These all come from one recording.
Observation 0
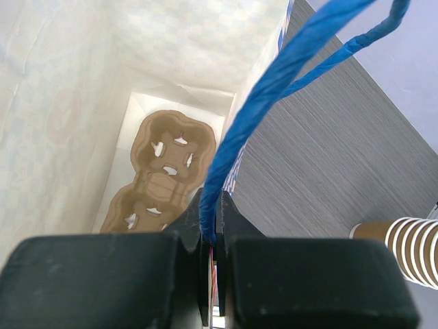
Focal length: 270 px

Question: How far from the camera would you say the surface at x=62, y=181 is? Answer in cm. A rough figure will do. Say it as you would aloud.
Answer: Twenty-six centimetres.

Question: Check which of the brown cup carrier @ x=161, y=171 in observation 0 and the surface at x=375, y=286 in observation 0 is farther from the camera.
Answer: The brown cup carrier @ x=161, y=171 in observation 0.

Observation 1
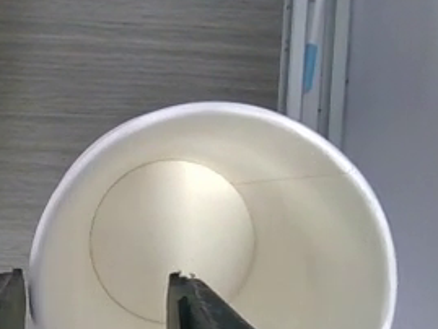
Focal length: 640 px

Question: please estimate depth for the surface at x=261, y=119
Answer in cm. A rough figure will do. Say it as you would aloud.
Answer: Sixteen centimetres.

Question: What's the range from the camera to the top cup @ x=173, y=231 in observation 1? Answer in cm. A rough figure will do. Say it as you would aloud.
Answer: Twenty-three centimetres.

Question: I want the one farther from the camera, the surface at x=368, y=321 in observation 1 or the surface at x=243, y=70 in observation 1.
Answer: The surface at x=243, y=70 in observation 1.

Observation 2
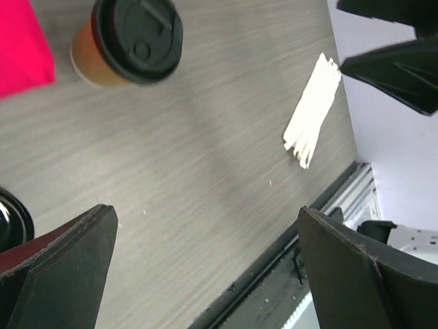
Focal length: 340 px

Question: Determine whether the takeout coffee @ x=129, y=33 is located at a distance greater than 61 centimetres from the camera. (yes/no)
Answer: No.

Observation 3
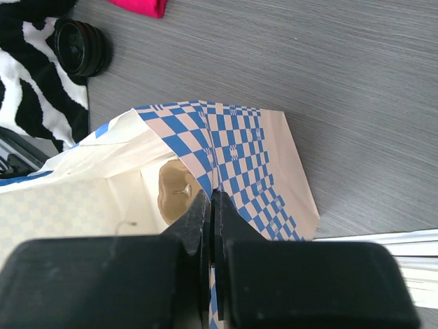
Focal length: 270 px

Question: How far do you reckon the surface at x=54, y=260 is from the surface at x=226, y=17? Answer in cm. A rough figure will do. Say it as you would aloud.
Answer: Forty-three centimetres.

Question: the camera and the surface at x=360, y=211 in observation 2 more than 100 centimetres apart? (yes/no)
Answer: No.

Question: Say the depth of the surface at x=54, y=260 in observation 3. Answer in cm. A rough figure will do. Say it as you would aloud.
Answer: Three centimetres.

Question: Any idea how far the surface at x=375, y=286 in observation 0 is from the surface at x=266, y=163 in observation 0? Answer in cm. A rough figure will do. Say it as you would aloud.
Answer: Forty-three centimetres.

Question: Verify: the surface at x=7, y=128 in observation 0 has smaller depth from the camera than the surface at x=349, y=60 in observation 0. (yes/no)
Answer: Yes.

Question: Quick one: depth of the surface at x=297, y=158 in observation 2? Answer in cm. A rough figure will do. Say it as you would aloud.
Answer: Sixty-three centimetres.

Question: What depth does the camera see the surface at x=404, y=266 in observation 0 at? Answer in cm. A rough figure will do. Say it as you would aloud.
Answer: Thirty-seven centimetres.

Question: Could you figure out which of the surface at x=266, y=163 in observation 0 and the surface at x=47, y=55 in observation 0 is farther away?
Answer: The surface at x=266, y=163 in observation 0.

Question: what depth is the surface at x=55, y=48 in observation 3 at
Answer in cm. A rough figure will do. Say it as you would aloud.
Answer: Forty-nine centimetres.

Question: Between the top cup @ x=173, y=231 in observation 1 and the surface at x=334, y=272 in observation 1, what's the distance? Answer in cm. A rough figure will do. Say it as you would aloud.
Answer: Seven centimetres.

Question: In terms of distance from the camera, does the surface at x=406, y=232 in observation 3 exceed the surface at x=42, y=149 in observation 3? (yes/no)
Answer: No.

